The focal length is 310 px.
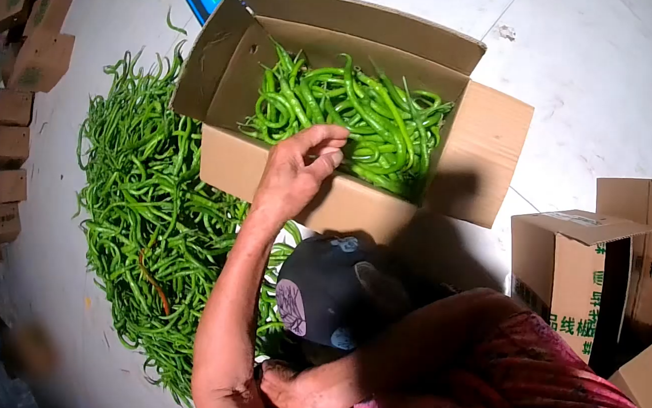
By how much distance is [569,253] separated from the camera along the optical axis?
1.301 ft

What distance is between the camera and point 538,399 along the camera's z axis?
159mm

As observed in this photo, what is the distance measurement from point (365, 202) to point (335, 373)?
215 mm

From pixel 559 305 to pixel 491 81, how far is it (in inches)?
21.02

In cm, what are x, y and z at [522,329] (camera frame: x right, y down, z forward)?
(17.6, 12.2, 22.7)

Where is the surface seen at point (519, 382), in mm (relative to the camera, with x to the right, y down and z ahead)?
(150, 154, 187)

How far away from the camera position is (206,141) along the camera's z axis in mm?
452

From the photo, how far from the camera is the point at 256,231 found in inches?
12.26

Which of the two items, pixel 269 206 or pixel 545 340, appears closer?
pixel 545 340

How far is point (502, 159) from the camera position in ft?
1.10

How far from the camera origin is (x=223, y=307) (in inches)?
11.79

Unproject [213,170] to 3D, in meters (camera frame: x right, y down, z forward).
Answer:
(-0.183, -0.051, 0.469)

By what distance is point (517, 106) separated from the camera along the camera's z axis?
32.9 centimetres

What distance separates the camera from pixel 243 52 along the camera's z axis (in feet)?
1.47

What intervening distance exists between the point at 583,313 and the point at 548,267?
116mm

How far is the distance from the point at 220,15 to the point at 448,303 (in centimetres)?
46.1

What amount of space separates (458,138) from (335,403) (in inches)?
13.60

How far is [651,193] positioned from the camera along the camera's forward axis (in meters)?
0.36

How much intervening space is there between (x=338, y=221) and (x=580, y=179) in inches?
25.99
